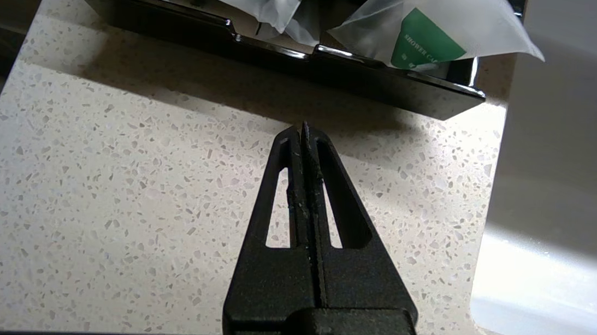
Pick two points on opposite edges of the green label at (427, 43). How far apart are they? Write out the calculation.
Physical size ≈ 2.2 cm
Endpoints: (405, 69), (440, 29)
Size in the image = √((440 - 405)² + (69 - 29)²) = 53 px
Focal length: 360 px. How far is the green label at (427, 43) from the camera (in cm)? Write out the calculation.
Depth = focal length · physical size / size in the image = 360 · 2.2 / 53 = 14.9 cm
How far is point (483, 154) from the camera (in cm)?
22.7
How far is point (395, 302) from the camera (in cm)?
7.2
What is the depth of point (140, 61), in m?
0.229
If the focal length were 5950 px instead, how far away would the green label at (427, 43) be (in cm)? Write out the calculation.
Depth = focal length · physical size / size in the image = 5950 · 2.2 / 53 = 247.0 cm
